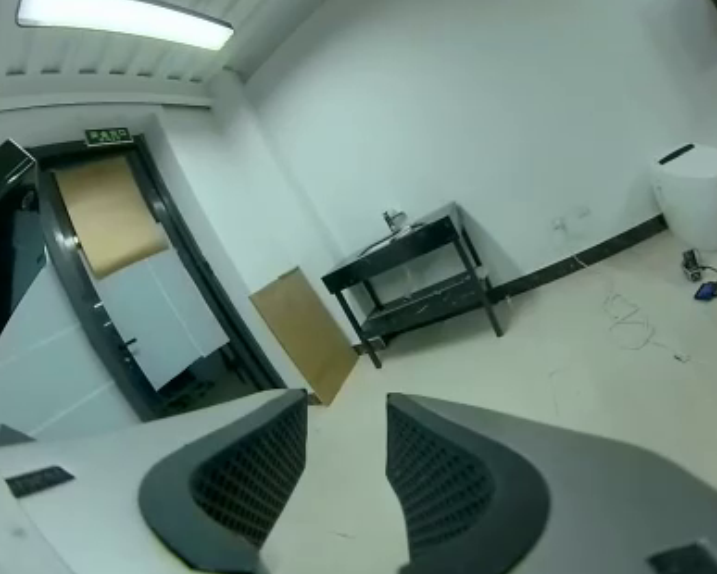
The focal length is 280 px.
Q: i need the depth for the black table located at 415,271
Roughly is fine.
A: 2.1 m.
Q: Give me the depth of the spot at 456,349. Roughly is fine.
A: 1.8 m.
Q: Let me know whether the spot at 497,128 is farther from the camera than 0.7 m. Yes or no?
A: Yes.
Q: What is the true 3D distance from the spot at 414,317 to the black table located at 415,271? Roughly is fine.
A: 0.4 m.
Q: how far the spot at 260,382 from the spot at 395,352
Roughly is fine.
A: 1.1 m.
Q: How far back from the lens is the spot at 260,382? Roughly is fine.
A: 2.1 m.
